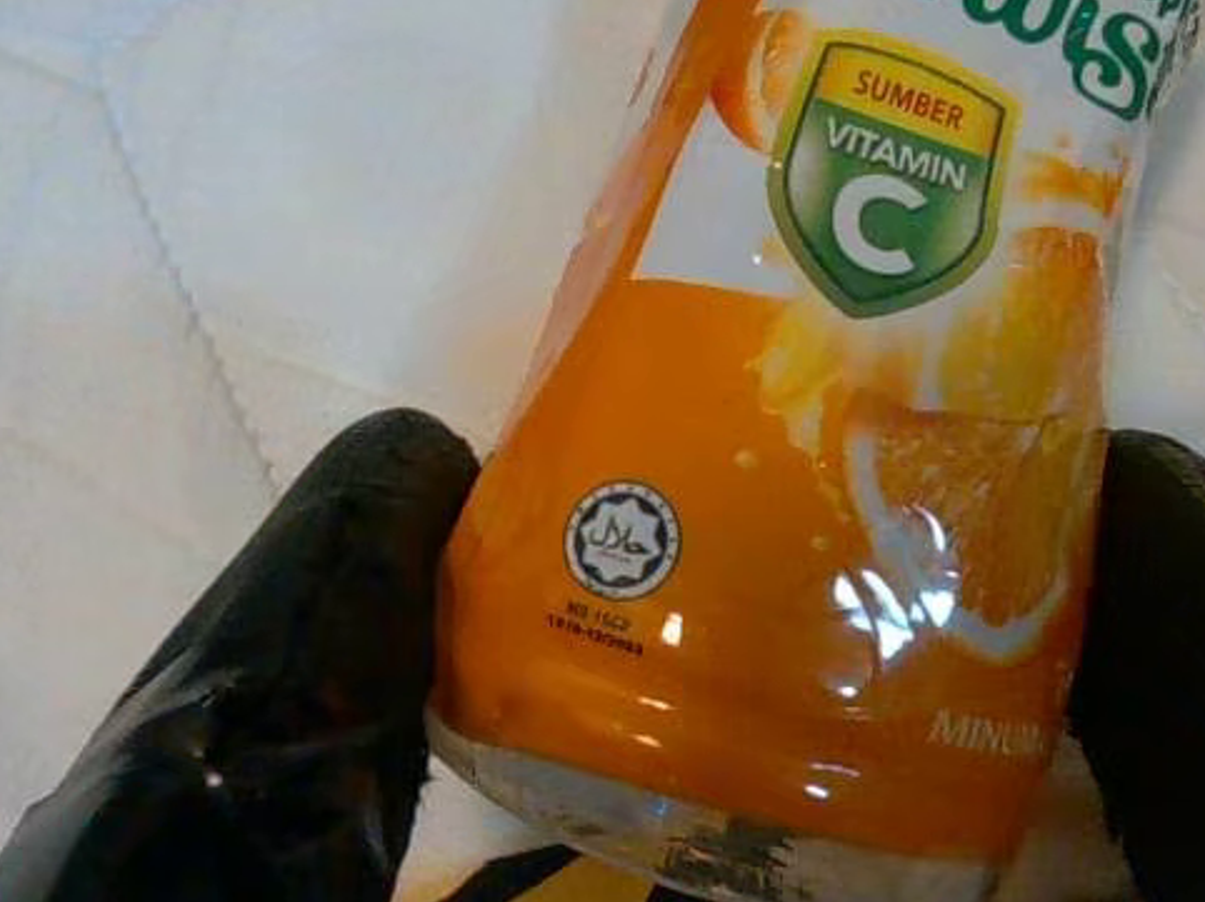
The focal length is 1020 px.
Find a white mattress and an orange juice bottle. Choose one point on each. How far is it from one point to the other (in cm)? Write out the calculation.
White mattress: at (258, 73), depth ~ 13.9 cm
Orange juice bottle: at (768, 560), depth ~ 7.0 cm
Offset across the image ~ 8.4 cm
Depth offset = 13.9 - 7.0 = 6.9 cm
Distance = sqrt(offset across the image**2 + depth offset**2) = sqrt(8.4**2 + 6.9**2) = 10.9 cm
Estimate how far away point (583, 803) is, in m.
0.071
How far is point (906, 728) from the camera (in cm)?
7.0
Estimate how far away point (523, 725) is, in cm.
7.0
